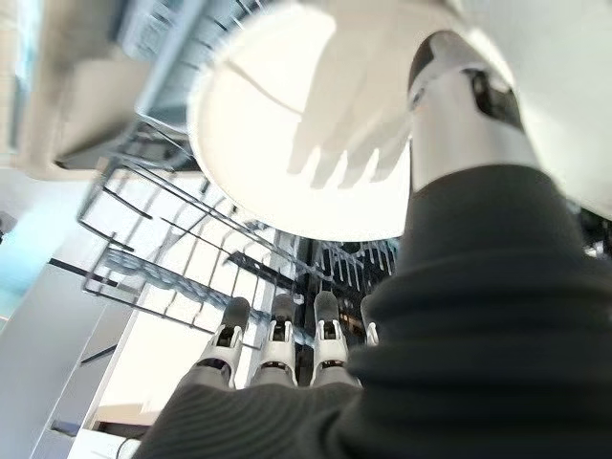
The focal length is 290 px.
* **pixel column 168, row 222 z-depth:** 39.6 centimeters.
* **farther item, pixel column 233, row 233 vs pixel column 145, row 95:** Pixel column 233, row 233.
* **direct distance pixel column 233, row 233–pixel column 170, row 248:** 9.1 centimeters.
